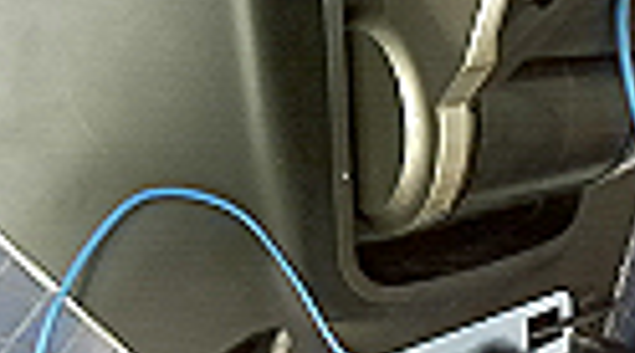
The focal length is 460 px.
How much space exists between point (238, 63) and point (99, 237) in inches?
4.45

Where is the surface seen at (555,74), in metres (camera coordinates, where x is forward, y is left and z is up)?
(0.223, -0.119, 0.051)

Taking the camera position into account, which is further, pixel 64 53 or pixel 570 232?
pixel 570 232

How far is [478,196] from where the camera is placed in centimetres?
22.6

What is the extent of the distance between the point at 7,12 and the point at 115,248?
119mm

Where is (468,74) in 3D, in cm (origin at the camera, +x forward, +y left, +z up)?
(20.0, -6.7, 4.5)

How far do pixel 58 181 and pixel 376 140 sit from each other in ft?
0.501

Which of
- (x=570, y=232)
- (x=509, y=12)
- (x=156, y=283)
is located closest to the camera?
(x=509, y=12)

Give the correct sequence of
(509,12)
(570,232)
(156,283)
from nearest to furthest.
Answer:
(509,12) → (156,283) → (570,232)

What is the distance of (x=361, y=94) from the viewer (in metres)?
0.236

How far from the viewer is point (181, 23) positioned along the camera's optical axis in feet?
0.797

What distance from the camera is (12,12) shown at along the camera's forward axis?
0.703ft

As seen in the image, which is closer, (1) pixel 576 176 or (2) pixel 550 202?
(1) pixel 576 176

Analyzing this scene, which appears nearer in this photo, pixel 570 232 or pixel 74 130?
pixel 74 130

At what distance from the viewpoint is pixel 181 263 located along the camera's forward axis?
24.4cm

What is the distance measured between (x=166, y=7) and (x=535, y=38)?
18.1 cm

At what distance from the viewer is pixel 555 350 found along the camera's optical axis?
0.363 meters

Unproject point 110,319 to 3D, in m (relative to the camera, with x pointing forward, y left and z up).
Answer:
(0.230, 0.101, -0.070)

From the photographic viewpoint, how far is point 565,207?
0.338 metres

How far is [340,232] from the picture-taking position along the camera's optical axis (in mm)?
250

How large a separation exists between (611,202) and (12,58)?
43.0 cm

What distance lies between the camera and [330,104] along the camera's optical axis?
0.236 metres
